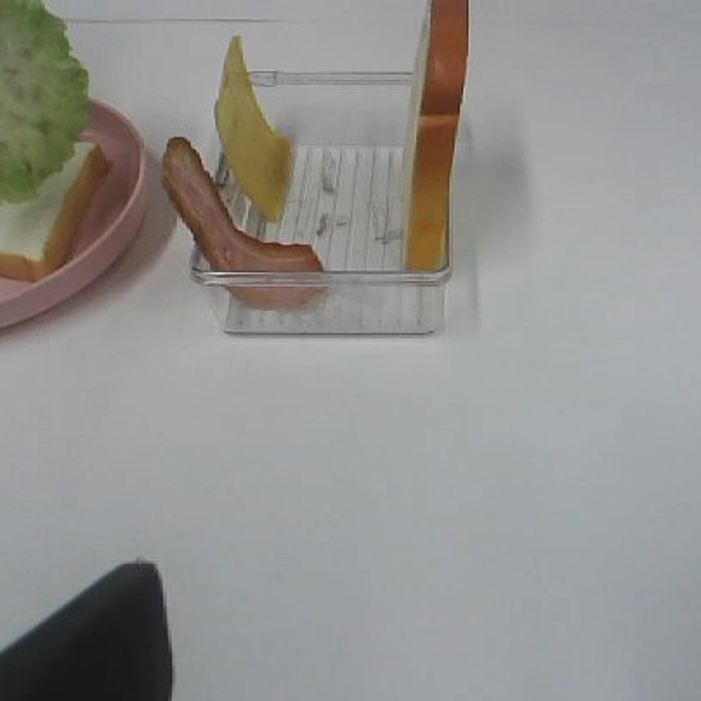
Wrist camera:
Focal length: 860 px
Which way do you shift the gripper sideways to widen the gap between it and the bacon?
right
For reaching the bread slice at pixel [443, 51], does the bacon go up or down in the picture?
up
Left or right: which way does the bacon travel to reach the bread slice in this shot?
right
